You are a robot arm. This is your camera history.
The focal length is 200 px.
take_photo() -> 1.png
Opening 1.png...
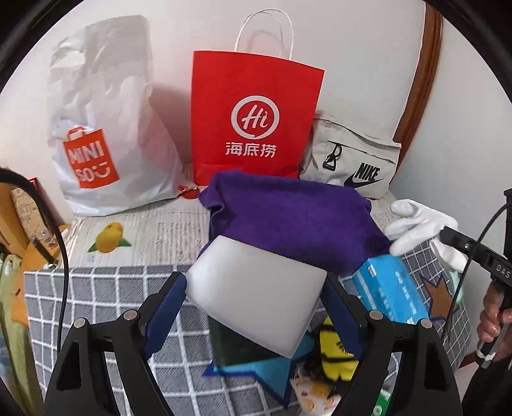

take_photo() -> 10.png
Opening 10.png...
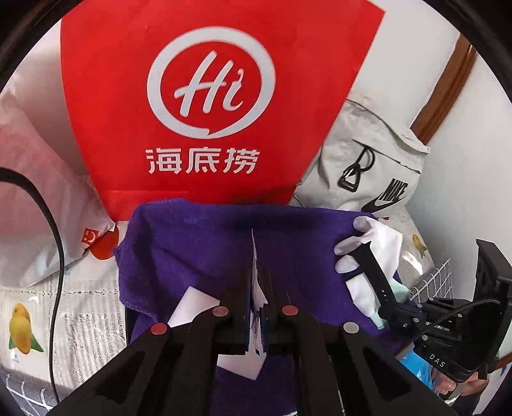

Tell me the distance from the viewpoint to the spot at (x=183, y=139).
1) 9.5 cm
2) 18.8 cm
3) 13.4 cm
3
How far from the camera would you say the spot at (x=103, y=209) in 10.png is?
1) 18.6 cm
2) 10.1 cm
1
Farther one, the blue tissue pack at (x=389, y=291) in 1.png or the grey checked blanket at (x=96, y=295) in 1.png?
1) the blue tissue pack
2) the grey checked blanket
1
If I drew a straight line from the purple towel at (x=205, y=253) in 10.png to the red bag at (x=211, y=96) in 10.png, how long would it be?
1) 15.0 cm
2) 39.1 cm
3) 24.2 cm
1
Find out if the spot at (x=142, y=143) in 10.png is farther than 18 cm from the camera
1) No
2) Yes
1
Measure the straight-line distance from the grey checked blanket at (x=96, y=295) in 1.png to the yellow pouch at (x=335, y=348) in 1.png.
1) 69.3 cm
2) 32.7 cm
2
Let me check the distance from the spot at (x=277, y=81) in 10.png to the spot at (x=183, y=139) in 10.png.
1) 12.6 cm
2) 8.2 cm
2
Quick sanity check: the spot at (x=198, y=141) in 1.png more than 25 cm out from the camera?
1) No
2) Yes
2
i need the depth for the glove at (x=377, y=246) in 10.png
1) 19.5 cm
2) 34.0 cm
1
